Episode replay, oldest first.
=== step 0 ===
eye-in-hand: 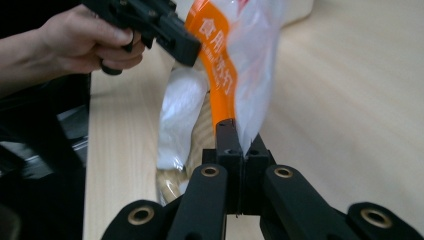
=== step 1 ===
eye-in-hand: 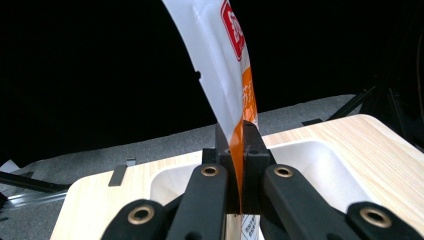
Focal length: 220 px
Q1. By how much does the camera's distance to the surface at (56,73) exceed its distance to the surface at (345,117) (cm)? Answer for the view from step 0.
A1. 5.9 centimetres.

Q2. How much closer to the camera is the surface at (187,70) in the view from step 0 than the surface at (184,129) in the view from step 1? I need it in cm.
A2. 102.9 centimetres.

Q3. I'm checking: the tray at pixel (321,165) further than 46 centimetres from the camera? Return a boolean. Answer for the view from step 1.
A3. False

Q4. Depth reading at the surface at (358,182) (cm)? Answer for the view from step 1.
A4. 23.1 centimetres.

